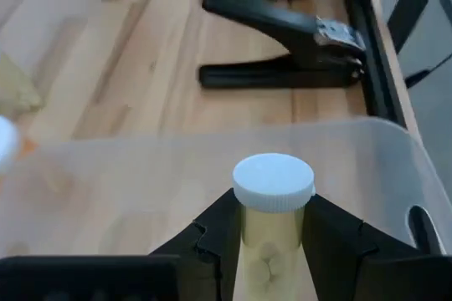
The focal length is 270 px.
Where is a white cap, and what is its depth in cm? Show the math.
Pixel: (274, 176)
Opposite edges: (233, 183), (313, 183)
Span in pixels = 313 - 233 = 80 px
True span ≈ 2.4 cm
Depth = focal length × true span / span in pixels = 270 × 2.4 / 80 = 8.1 cm
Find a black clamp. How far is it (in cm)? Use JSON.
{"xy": [321, 63], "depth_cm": 22.4}
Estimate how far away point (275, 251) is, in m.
0.085
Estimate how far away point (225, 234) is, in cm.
6.8
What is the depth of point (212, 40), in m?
0.283
